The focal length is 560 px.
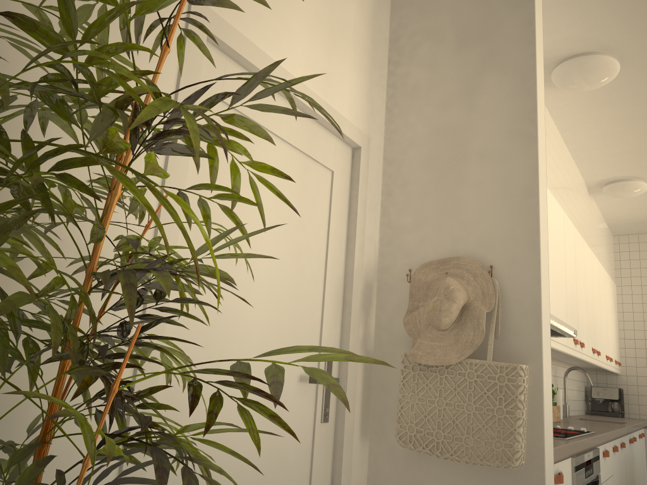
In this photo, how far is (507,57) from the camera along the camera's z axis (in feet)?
6.90

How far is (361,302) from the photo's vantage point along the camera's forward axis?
207cm

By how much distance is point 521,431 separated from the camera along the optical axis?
5.63 feet

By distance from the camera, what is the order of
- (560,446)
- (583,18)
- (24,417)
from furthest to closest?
(583,18), (560,446), (24,417)

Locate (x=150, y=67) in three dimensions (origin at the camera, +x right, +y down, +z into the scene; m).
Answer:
(-0.41, -0.40, 1.31)

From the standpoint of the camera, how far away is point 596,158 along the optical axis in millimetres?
4334

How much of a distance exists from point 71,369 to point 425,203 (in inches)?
67.7

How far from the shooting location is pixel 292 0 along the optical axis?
183 cm

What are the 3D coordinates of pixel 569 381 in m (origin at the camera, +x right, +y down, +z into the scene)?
(2.32, 1.35, 5.28)

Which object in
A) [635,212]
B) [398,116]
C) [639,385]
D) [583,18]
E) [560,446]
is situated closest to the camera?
[560,446]

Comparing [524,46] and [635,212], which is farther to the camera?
[635,212]

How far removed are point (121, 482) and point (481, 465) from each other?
1.39 m

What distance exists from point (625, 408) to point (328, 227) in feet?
17.5

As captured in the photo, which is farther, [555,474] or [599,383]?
[599,383]

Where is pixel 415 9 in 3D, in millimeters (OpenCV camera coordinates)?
(393, -979, 2393)

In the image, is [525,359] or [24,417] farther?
[525,359]

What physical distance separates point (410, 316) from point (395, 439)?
17.2 inches

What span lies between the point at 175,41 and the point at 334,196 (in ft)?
2.70

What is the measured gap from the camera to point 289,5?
1.81 m

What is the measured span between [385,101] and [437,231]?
2.09 feet

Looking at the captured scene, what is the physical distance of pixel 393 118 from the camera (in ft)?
7.61

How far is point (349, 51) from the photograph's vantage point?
6.99 feet

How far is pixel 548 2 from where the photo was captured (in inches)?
104
